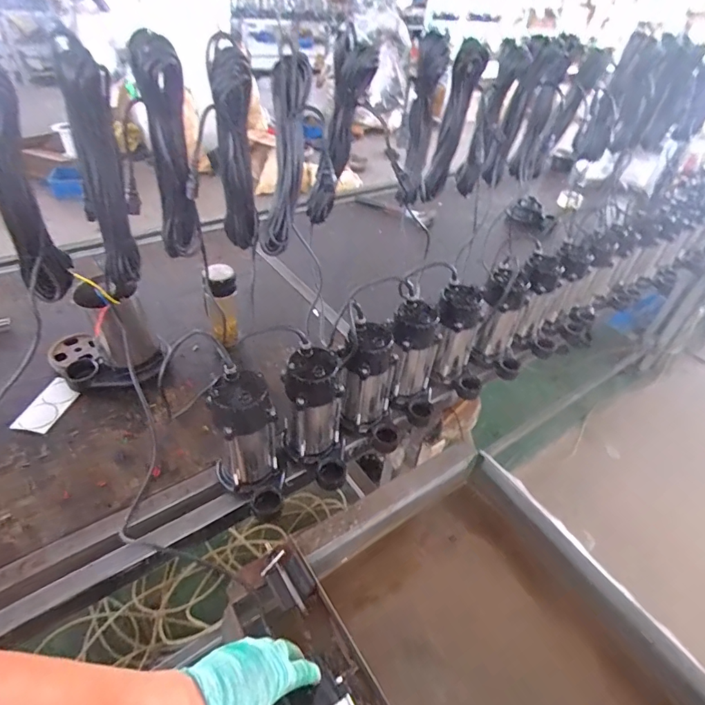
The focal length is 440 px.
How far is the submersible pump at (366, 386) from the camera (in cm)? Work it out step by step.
Edges: (377, 322), (380, 453)
Actual size: about 25.4 cm
Size in the image = sqrt((380 - 377)^2 + (453 - 322)^2) = 131 px
Distance = focal length * actual size / size in the image = 440 * 25.4 / 131 = 85.3 cm
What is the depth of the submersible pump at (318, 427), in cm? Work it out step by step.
Edges: (315, 345), (321, 487)
Actual size: about 25.5 cm
Size in the image = sqrt((321 - 315)^2 + (487 - 345)^2) = 142 px
Distance = focal length * actual size / size in the image = 440 * 25.5 / 142 = 79.0 cm
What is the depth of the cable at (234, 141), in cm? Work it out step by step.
Edges: (224, 32), (248, 248)
Actual size: about 39.9 cm
Size in the image = sqrt((248 - 224)^2 + (248 - 32)^2) = 217 px
Distance = focal length * actual size / size in the image = 440 * 39.9 / 217 = 80.9 cm
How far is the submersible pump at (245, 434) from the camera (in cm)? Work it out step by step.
Edges: (237, 368), (257, 517)
Actual size: about 25.1 cm
Size in the image = sqrt((257 - 237)^2 + (517 - 368)^2) = 150 px
Distance = focal length * actual size / size in the image = 440 * 25.1 / 150 = 73.6 cm
